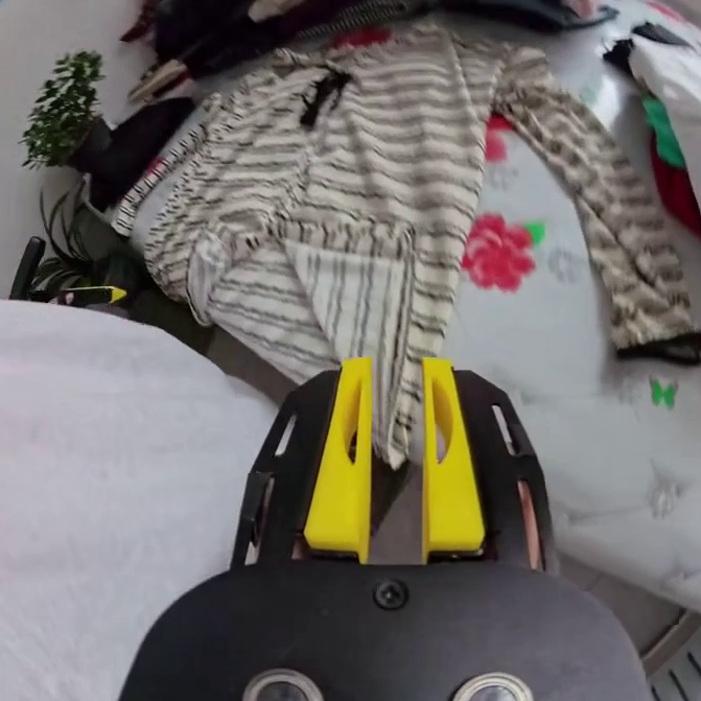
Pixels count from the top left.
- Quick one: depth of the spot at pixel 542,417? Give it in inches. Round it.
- 7in
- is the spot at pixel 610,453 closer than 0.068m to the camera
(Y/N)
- N
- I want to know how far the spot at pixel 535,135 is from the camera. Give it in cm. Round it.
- 22cm
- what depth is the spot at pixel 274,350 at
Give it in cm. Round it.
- 29cm
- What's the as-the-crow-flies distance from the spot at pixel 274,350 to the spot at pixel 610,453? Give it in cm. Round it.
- 32cm
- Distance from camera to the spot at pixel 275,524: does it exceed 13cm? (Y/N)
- N
